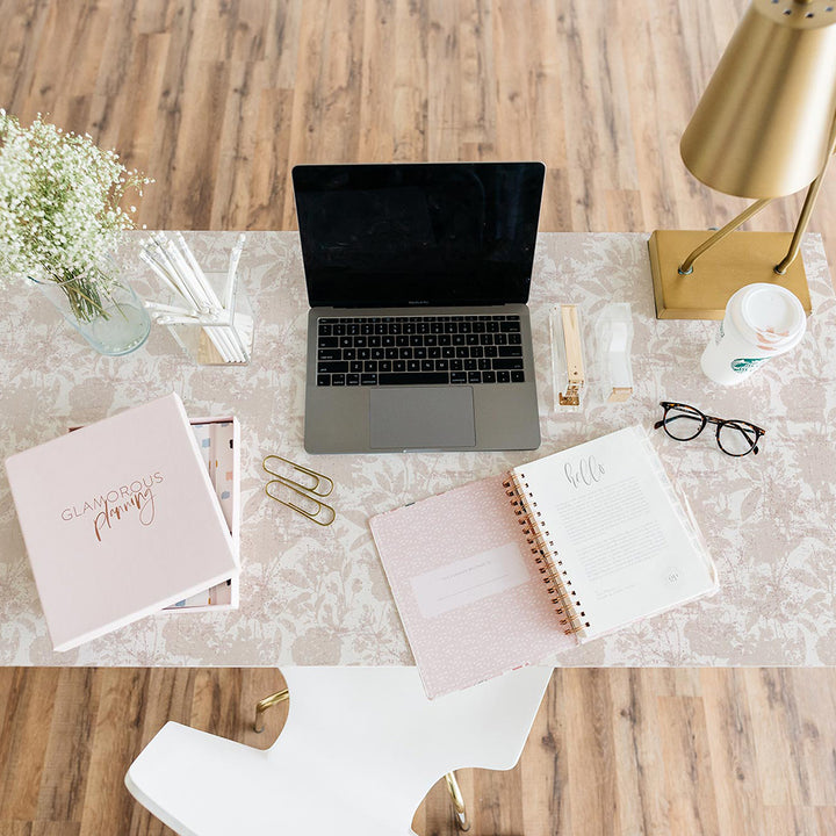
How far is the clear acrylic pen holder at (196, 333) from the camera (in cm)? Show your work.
Endpoints: (211, 272), (211, 365)
Physical span ≈ 14.4 cm
Span in the image = 365 - 272 = 93 px
Focal length ≈ 710 px
Depth = focal length × physical span / span in the image = 710 × 14.4 / 93 = 109.9 cm
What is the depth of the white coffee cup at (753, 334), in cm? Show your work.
Endpoints: (700, 367), (800, 301)
Physical span ≈ 16.4 cm
Span in the image = √((800 - 700)² + (367 - 301)²) = 120 px
Depth = focal length × physical span / span in the image = 710 × 16.4 / 120 = 97.0 cm
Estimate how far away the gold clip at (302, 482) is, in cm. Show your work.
Endpoints: (262, 461), (332, 491)
Physical span ≈ 11.3 cm
Span in the image = √((332 - 262)² + (491 - 461)²) = 76 px
Depth = focal length × physical span / span in the image = 710 × 11.3 / 76 = 105.6 cm
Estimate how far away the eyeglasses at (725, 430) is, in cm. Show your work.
Endpoints: (656, 421), (759, 450)
Physical span ≈ 16.1 cm
Span in the image = √((759 - 656)² + (450 - 421)²) = 107 px
Depth = focal length × physical span / span in the image = 710 × 16.1 / 107 = 106.8 cm
